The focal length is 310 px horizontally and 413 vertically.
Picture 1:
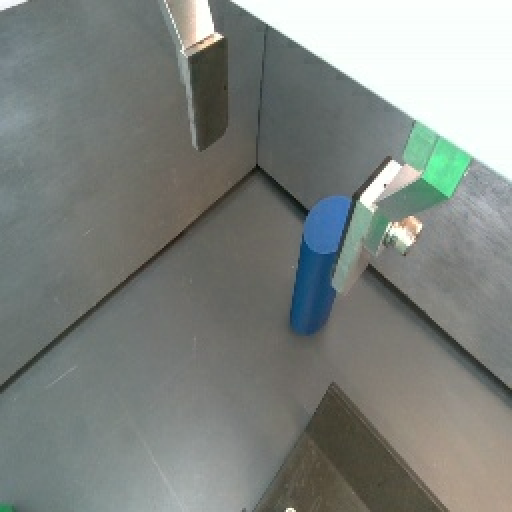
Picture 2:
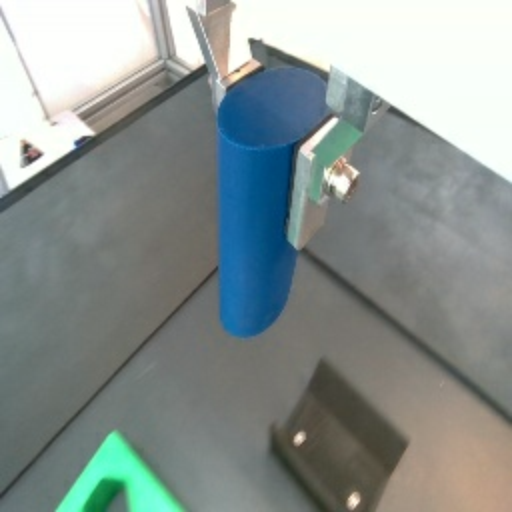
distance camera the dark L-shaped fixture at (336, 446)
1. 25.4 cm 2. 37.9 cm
2.
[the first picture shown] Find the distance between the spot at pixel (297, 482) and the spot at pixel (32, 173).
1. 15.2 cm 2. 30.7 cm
2.
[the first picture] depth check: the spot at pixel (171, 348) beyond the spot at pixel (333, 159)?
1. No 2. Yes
1.
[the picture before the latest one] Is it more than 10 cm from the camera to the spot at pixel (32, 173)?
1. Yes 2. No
1.
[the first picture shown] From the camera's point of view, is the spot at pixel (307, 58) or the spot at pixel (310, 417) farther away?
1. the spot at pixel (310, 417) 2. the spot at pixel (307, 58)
2.
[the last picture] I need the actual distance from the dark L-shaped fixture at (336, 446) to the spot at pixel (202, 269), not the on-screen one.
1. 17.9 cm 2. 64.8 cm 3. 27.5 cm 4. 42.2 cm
3.
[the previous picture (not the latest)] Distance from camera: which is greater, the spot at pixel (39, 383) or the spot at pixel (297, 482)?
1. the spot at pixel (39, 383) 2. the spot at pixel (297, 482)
1.
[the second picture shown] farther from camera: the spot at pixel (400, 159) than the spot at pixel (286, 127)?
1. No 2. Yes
2.
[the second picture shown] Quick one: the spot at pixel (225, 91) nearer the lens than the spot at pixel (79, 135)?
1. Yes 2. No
1.
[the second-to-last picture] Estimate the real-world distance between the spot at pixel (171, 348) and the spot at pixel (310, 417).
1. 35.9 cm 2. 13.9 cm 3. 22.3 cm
2.
